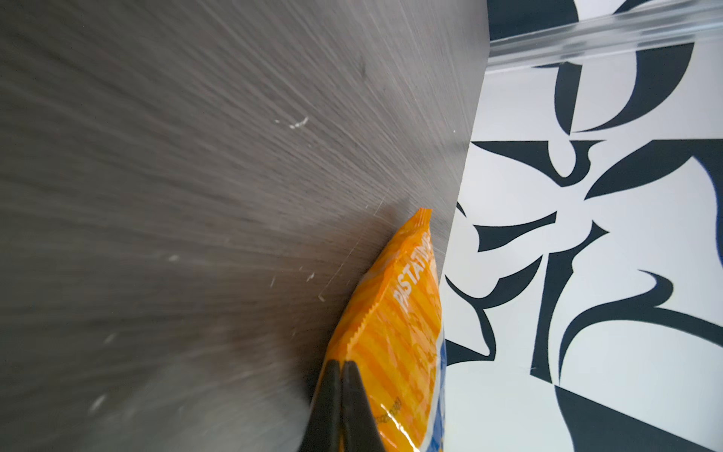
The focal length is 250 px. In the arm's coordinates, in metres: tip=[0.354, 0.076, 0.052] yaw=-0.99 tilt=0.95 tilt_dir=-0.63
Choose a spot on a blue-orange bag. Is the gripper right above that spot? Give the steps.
Blue-orange bag: pixel (403, 313)
Where the gripper would land: (283, 333)
Error right in the picture ≈ 0.053 m
Error up in the picture ≈ 0.001 m
Picture right, in the arm's axes = (cos(yaw), sin(yaw)) = (cos(-0.99), sin(-0.99)) = (0.549, -0.836)
Picture up, in the arm's axes = (-sin(yaw), cos(yaw)) = (0.836, 0.549)
Move = error right × picture right + error up × picture up = 0.053 × (0.549, -0.836) + 0.001 × (0.836, 0.549) = (0.030, -0.044) m
Goal = tip + move = (0.354, 0.076) + (0.030, -0.044) = (0.384, 0.032) m
Length of the move = √(0.030² + (-0.044)²) = 0.053 m
Lined up (within 0.02 m)? 0.053 ≥ 0.02, so no
